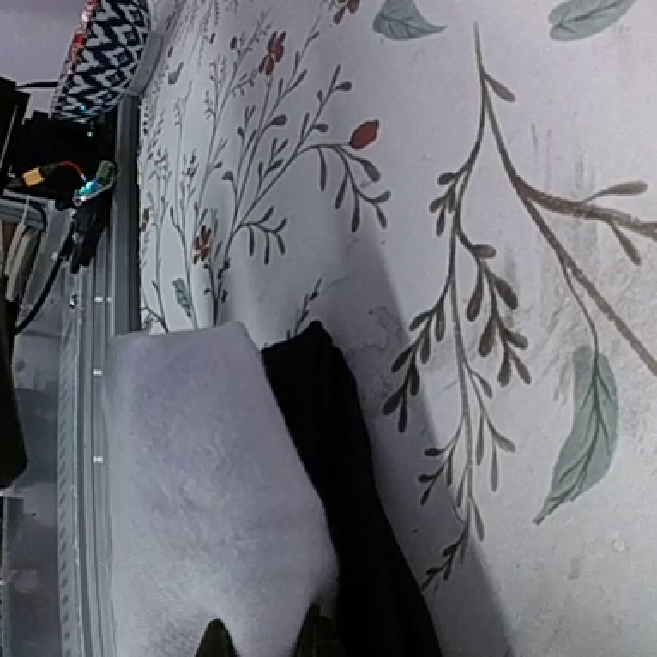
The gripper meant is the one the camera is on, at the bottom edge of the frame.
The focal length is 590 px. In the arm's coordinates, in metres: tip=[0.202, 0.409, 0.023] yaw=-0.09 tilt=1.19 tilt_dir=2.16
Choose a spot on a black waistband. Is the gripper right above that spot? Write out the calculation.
Black waistband: at (349, 501)
Going straight down, the gripper lands at: (373, 628)
Error right in the picture ≈ 0.002 m
Error up in the picture ≈ 0.025 m
Picture right, in the arm's axes = (cos(yaw), sin(yaw)) = (cos(-0.09), sin(-0.09)) = (0.996, -0.090)
Picture up, in the arm's axes = (-sin(yaw), cos(yaw)) = (0.090, 0.996)
Move = error right × picture right + error up × picture up = 0.002 × (0.996, -0.090) + 0.025 × (0.090, 0.996) = (0.004, 0.025) m
Target = tip + move = (0.202, 0.409) + (0.004, 0.025) = (0.206, 0.434) m
Distance to move = √(0.004² + 0.025²) = 0.025 m
Lined up (within 0.02 m)? 0.025 ≥ 0.02, so no
